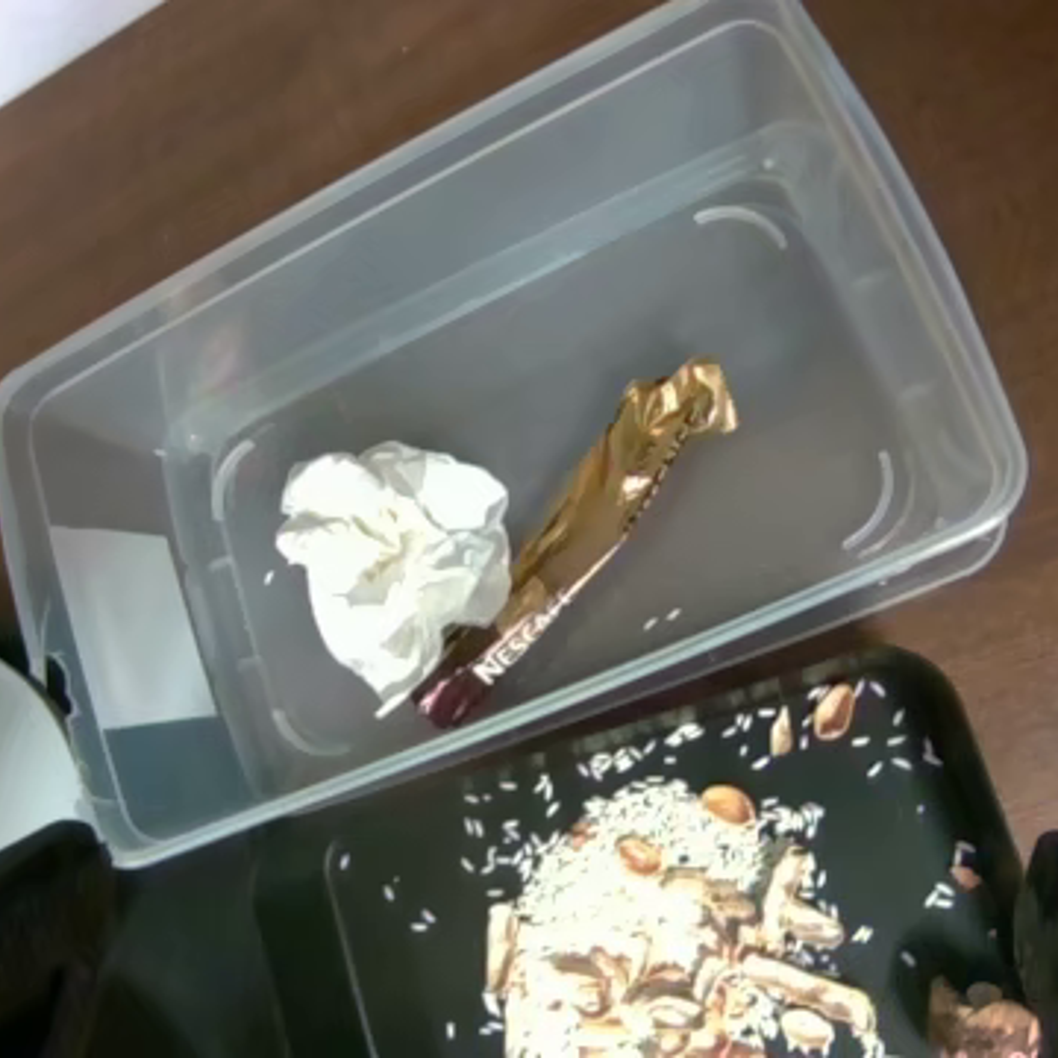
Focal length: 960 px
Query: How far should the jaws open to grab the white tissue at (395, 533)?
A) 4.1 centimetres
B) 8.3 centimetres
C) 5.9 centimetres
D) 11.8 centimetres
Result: B
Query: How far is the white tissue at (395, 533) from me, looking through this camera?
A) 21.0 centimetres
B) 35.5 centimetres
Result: B
